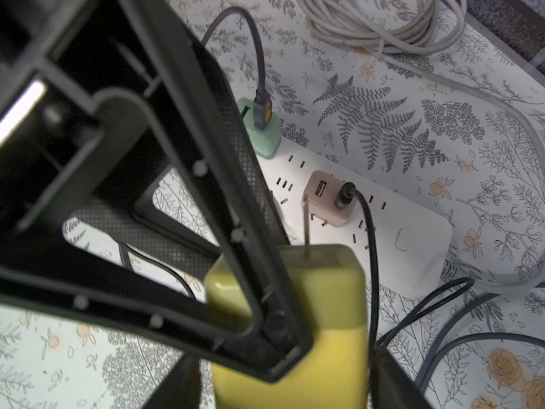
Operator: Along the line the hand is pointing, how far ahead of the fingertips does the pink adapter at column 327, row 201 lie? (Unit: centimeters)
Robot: Around 14.9 centimeters forward.
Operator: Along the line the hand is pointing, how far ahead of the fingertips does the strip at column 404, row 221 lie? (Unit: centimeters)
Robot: Around 18.1 centimeters forward.
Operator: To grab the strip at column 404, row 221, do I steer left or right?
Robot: Right, as far as I can tell.
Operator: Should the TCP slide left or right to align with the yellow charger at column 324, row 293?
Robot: Right, judging by the image.
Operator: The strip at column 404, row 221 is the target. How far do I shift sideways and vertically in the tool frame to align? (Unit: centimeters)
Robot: Go 11.1 centimeters right and 6.5 centimeters down.
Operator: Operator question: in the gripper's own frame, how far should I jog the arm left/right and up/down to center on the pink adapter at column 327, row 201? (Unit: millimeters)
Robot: Move 34 millimeters right and 29 millimeters down.
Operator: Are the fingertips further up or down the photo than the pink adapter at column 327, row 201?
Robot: The fingertips are further down in the photo.
